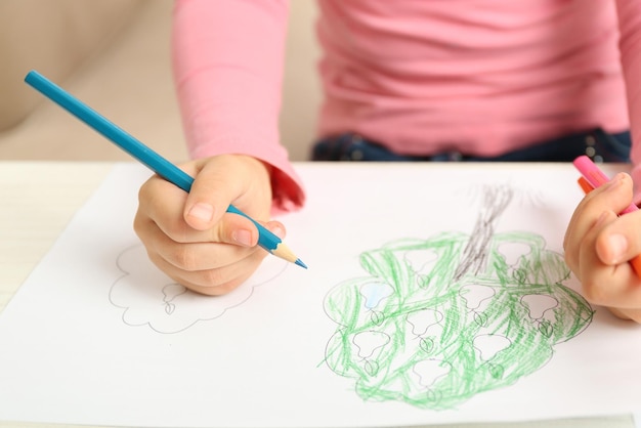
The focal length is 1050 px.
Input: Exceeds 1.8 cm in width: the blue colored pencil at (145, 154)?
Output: nope
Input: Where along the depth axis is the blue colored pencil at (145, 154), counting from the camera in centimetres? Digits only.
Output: 50.0
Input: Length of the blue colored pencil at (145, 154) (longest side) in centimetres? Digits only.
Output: 16.0
